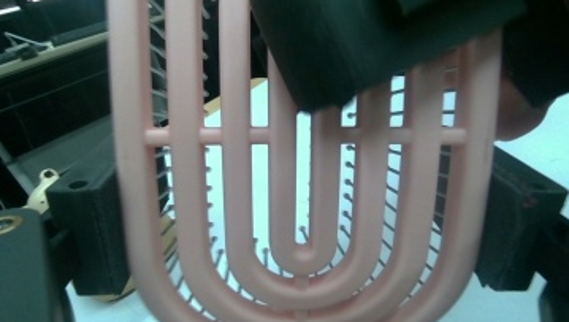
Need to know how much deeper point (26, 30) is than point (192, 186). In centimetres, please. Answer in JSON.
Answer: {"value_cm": 143.4}
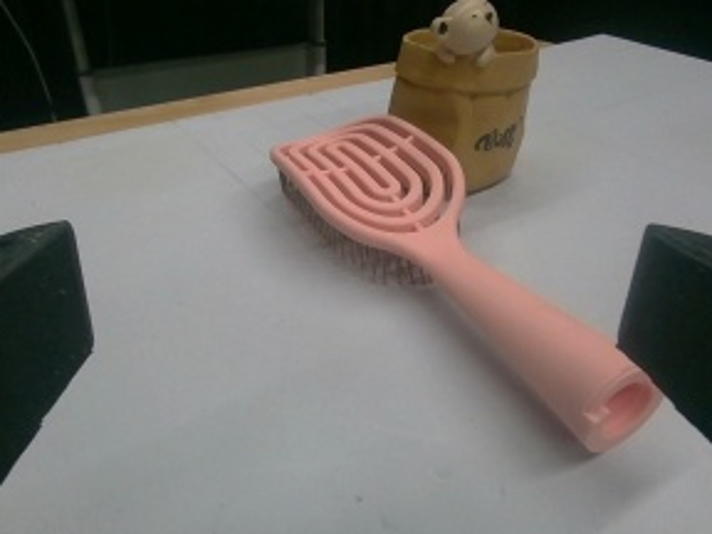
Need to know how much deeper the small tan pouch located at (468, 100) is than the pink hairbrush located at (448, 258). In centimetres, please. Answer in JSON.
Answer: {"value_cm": 6.4}
